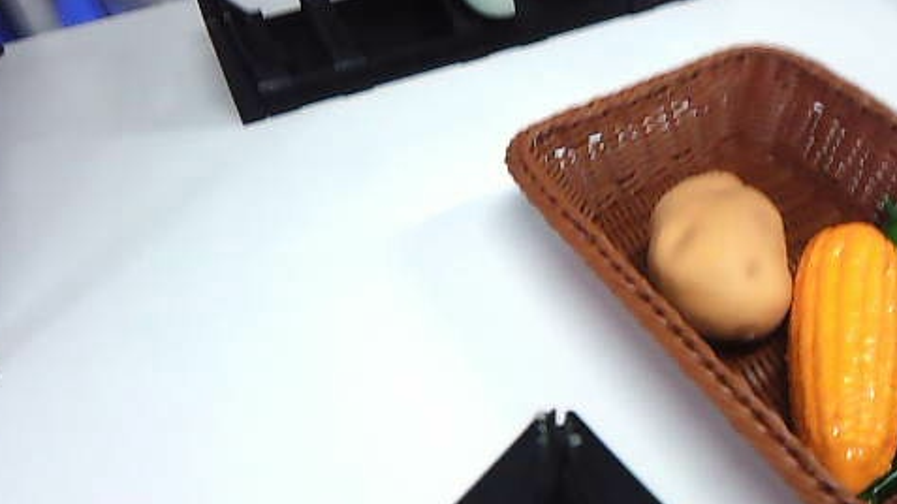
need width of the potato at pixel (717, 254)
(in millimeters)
About 64 mm.
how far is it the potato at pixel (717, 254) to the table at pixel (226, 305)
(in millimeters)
About 275 mm.
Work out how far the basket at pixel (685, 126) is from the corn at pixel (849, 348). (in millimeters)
About 199 mm.
